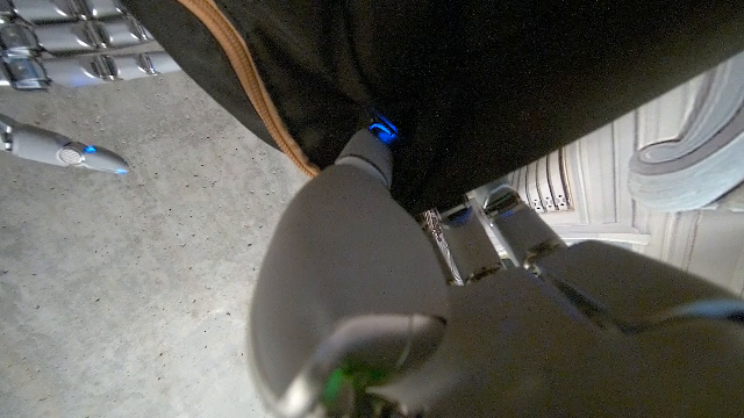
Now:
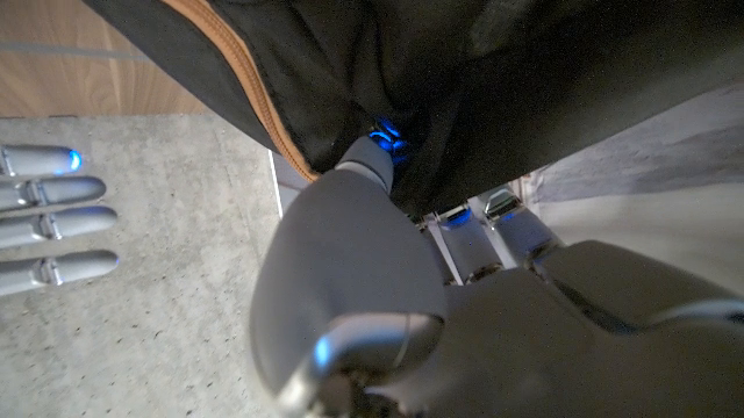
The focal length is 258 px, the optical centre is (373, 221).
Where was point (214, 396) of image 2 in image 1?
[265, 235]
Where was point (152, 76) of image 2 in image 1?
out of view
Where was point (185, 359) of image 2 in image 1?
[238, 205]
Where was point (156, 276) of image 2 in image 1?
[202, 136]
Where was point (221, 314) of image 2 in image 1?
[259, 172]
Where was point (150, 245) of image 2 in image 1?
[191, 108]
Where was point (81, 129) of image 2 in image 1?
out of view
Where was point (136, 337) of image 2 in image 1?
[199, 184]
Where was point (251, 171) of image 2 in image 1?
hidden
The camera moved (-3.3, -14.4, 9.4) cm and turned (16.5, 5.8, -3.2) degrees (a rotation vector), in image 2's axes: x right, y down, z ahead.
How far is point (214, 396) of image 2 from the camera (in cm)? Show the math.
Same point in image 1: (265, 235)
Lens distortion: small, but non-square pixels can throw off triangulation
Estimated depth ≈ 59.9 cm
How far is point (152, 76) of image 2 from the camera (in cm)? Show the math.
Same point in image 1: out of view, so can't triangulate
Estimated depth ≈ 41.4 cm
